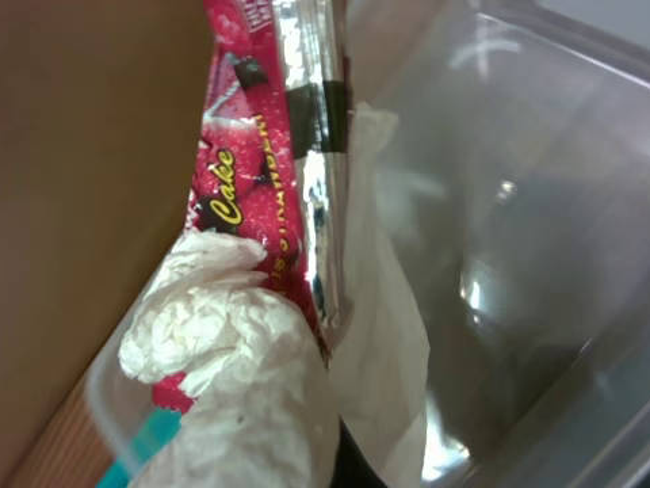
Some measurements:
red printed wrapper pixel	(249, 122)
spatial distance the spot at pixel (513, 336) to the spot at pixel (20, 231)	277 mm
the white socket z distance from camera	No white socket in this image
the spot at pixel (447, 388) depth value	260 mm
